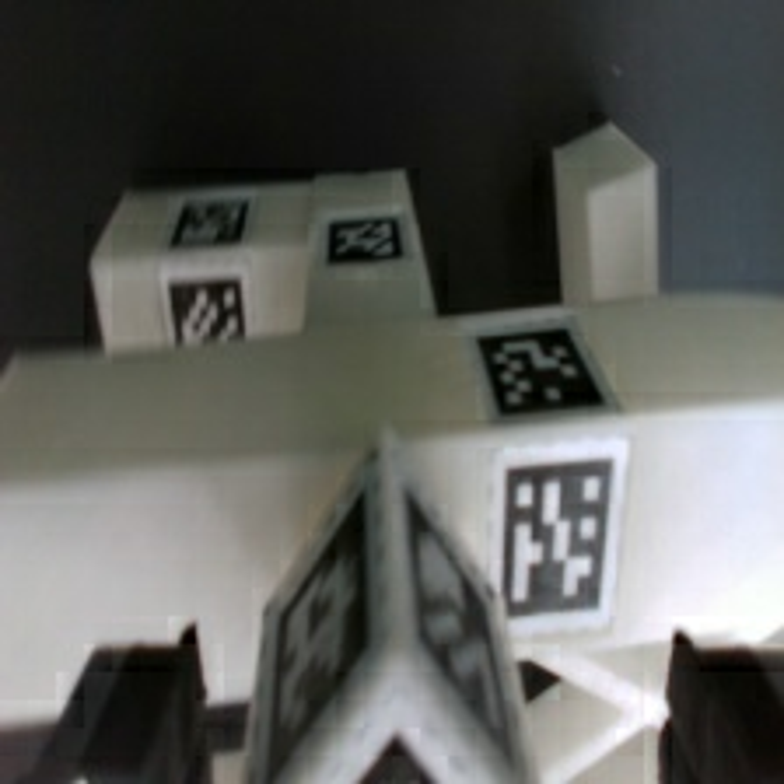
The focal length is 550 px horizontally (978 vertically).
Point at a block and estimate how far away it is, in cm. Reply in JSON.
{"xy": [386, 656], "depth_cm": 6.1}
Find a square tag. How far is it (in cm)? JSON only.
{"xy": [201, 222], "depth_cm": 16.0}
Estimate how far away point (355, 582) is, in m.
0.073
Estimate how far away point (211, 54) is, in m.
0.168
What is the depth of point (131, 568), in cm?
9.4
